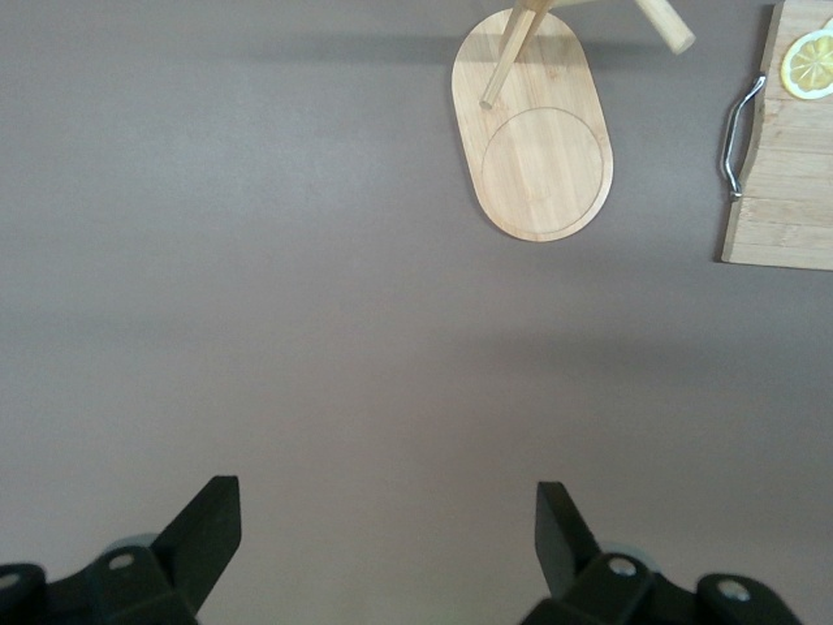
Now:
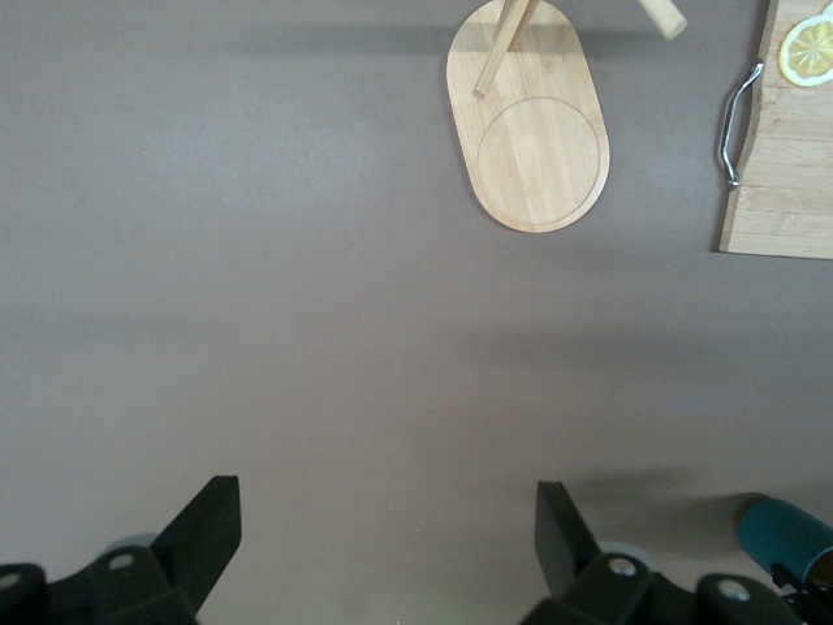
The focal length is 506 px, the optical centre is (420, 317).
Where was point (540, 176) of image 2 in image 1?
[544, 185]
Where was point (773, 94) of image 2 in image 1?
[775, 106]
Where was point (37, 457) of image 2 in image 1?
[36, 462]
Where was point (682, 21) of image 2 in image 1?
[691, 36]
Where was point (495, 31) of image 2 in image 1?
[501, 42]
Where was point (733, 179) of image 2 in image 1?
[735, 190]
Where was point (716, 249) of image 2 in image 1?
[718, 259]
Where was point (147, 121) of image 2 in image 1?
[153, 127]
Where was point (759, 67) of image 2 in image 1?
[761, 79]
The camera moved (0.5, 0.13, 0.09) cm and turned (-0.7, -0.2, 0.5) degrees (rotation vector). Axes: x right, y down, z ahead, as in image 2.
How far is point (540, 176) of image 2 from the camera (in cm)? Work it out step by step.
Match in image 1: (544, 185)
Lens distortion: small
Without the rotation = (544, 185) rotated by (0.7, 0.2, -0.5) degrees = (545, 177)
Shift in x = 545 − 540 = 5 px, too small to triangulate
Estimated depth ≈ 49.4 cm
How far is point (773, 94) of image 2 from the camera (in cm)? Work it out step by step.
Match in image 1: (775, 106)
Lens distortion: small
Without the rotation = (775, 106) rotated by (0.7, 0.2, -0.5) degrees = (778, 95)
Shift in x = 778 − 773 = 5 px, too small to triangulate
Estimated depth ≈ 46.4 cm
